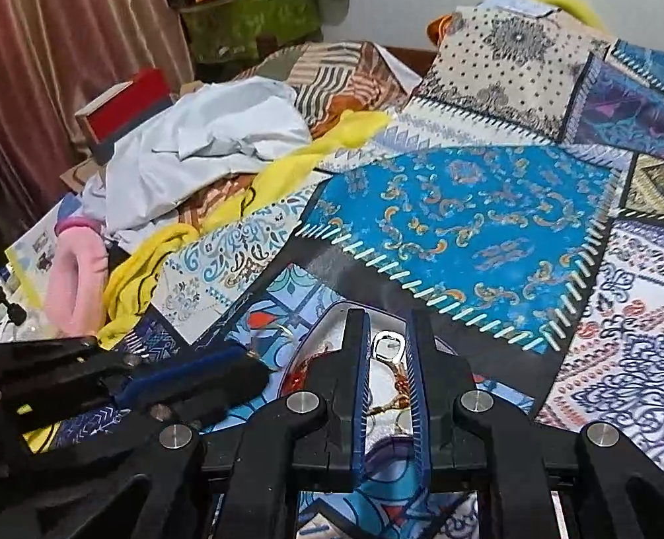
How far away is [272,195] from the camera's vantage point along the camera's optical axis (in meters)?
0.46

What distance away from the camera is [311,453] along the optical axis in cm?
7.3

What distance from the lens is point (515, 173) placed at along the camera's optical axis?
34.1 centimetres

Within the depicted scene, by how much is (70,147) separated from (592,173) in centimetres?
177.2

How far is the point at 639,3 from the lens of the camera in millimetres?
806

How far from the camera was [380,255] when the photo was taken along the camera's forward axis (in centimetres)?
28.6

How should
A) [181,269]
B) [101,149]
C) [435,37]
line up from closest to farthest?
[181,269] → [435,37] → [101,149]

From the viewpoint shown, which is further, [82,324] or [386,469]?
[82,324]

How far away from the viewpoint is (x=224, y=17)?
1.30 metres

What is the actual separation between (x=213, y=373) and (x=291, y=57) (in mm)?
1105

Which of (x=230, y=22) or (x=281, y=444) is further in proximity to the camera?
(x=230, y=22)

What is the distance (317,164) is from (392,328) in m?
0.29

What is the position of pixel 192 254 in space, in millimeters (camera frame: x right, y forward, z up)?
(-130, 366, 12)

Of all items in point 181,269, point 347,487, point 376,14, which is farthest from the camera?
point 376,14

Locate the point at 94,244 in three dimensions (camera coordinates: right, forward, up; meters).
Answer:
(-0.401, 0.603, 0.031)

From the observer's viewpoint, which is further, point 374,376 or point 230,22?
point 230,22

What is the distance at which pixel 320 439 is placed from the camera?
0.248 ft

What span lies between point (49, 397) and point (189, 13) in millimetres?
1723

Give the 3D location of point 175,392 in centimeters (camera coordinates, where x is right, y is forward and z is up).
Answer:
(-5.7, 13.5, -4.5)

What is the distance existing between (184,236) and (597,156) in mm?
579

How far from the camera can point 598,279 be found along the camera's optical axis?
23.9 cm

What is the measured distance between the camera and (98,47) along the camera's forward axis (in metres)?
1.33

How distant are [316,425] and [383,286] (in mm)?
201
